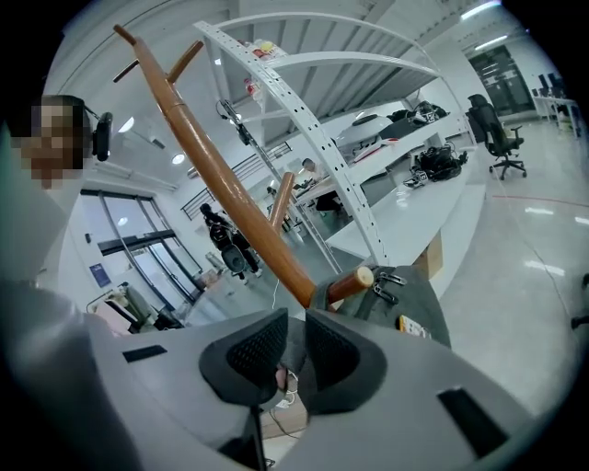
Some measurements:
lens-to-peg at <354, 282> distance - 97 mm
lens-to-pixel <354, 238> distance - 774 mm
lens-to-pixel <378, 264> distance - 388 mm
lens-to-pixel <327, 316> distance - 88 mm
lens-to-pixel <269, 120> distance - 545 mm
lens-to-pixel <398, 211> distance - 752 mm
